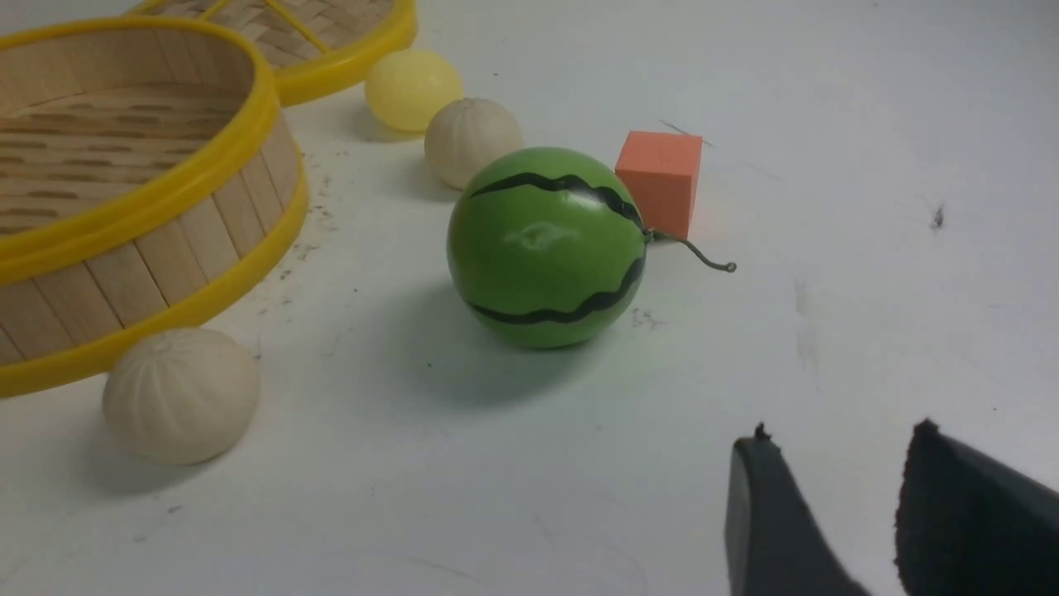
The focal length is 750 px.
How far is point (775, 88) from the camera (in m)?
0.43
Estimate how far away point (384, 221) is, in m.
0.37
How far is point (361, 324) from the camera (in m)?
0.32
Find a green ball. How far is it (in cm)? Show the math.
Location: (546, 247)
Edges: (482, 169), (611, 323)
Size in pixels = √((611 - 482)² + (323 - 169)²) = 201 px
Actual size ≈ 7.2 cm
Distance from the camera = focal length × actual size / size in pixels = 750 × 7.2 / 201 = 26.9 cm
